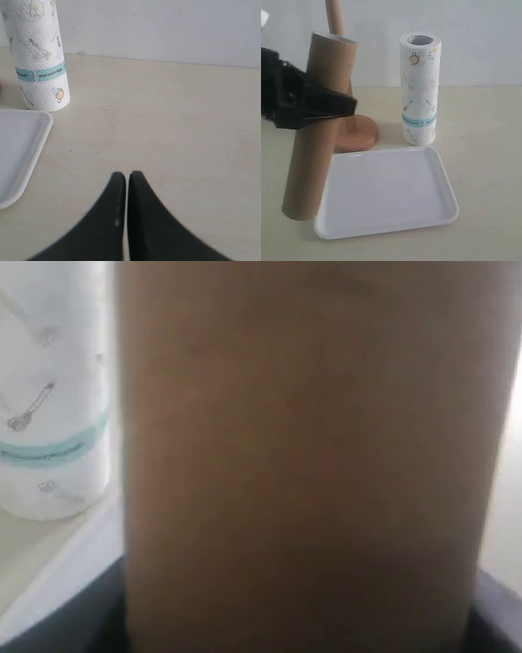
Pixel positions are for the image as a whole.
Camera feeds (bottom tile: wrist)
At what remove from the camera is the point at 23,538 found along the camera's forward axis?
15.84 inches

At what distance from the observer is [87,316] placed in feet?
1.035

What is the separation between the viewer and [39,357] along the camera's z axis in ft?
1.030

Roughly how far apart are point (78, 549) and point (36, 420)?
98mm

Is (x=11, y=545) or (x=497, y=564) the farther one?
(x=497, y=564)

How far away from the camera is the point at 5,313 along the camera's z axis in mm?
291

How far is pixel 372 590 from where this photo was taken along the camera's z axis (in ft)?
0.262

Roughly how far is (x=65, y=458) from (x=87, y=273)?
0.126m

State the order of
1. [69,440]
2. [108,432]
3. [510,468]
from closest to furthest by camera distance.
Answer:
[69,440] → [108,432] → [510,468]

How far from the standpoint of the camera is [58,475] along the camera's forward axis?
15.12 inches

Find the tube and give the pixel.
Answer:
(317, 450)

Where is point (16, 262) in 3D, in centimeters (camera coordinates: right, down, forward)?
(-11.0, -8.7, 27.1)

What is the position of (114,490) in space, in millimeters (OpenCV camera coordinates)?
(-106, 24, 438)

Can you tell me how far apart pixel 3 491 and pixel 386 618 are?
365 millimetres

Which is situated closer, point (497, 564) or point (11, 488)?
point (11, 488)

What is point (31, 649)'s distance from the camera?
0.251 feet

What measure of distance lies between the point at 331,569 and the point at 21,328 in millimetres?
266

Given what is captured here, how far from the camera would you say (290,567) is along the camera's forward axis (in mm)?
78
